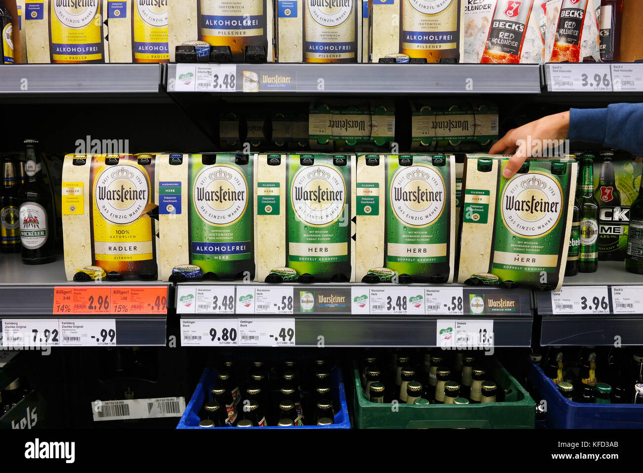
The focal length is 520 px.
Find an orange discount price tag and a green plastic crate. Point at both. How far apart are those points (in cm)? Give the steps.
Orange discount price tag: pixel (82, 300), depth ≈ 86.8 cm
Green plastic crate: pixel (449, 413), depth ≈ 92.9 cm
Gap across the image ≈ 65.8 cm
Depth gap = 92.9 - 86.8 = 6.1 cm
Total distance = √(gap across the image² + depth gap²) = √(65.8² + 6.1²) = 66.1 cm
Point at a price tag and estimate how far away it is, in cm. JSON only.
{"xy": [580, 77], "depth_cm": 85.5}
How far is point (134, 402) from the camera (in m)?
1.063
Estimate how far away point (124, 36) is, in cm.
96.6
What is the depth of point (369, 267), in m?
0.905
